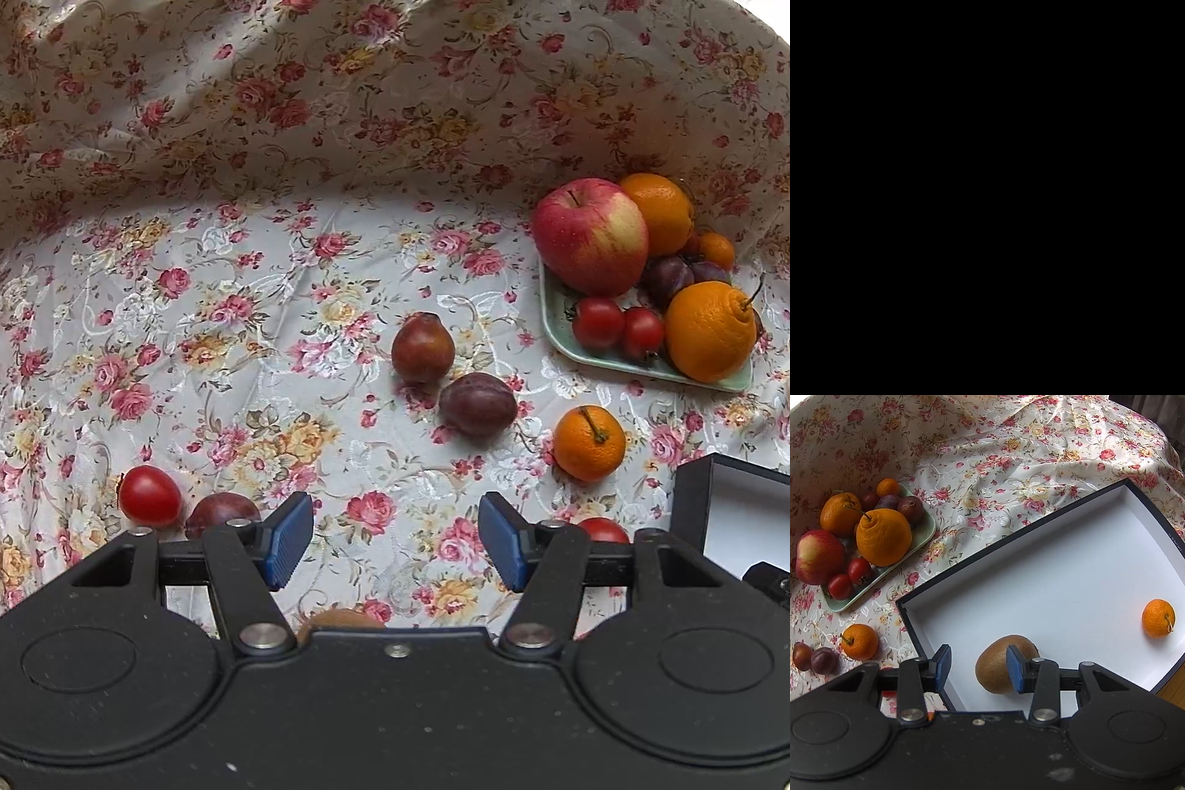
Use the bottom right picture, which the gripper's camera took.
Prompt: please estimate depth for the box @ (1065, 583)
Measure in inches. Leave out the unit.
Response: 9.3

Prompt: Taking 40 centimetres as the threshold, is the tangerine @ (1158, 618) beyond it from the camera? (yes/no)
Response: no

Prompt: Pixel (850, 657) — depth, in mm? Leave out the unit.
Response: 211

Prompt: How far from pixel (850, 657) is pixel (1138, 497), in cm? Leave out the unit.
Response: 40.5

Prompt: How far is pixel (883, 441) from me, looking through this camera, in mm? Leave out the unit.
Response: 257

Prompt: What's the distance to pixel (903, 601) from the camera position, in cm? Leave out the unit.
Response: 21.0

